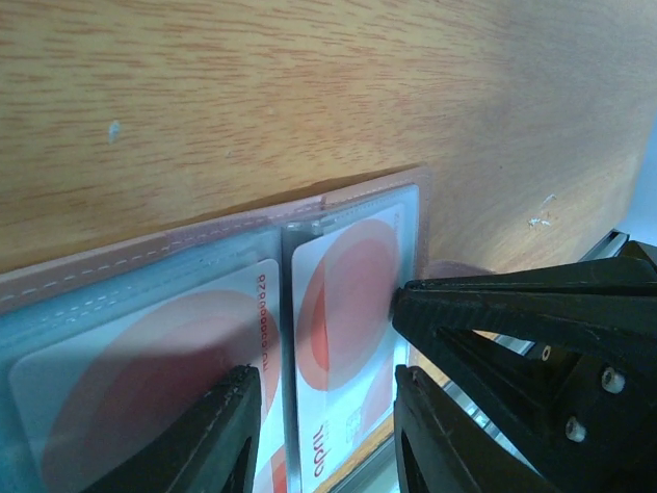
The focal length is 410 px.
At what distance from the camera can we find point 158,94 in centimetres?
7.5

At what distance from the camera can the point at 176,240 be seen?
8.4 cm

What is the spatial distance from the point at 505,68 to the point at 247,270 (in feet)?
0.494

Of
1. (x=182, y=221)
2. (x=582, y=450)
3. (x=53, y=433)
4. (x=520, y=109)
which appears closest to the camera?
(x=53, y=433)

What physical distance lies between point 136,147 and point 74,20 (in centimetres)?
2.1

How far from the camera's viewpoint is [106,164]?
0.072 metres

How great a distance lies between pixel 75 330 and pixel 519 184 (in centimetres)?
22.0

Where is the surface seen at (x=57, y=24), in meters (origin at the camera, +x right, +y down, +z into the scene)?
(-0.042, -0.034, 0.062)

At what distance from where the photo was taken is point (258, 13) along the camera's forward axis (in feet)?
0.279

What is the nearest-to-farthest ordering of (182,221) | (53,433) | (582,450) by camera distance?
(53,433)
(182,221)
(582,450)

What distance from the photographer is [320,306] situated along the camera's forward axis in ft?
0.365

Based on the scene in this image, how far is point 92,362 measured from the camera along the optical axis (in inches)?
2.59

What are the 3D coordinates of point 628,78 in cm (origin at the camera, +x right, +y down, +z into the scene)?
(25.1, -14.1, 34.0)

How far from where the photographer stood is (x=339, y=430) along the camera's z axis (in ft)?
0.442

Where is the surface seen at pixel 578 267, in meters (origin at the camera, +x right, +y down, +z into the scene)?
(0.082, 0.007, 0.134)

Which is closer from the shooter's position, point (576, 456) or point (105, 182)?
point (105, 182)

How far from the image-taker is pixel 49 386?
61 mm

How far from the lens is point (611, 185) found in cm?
41.7

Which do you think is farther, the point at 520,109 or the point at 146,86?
the point at 520,109

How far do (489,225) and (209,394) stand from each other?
0.562 ft

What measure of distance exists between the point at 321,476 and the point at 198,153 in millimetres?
110

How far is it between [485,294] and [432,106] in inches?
2.62

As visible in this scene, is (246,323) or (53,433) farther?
(246,323)
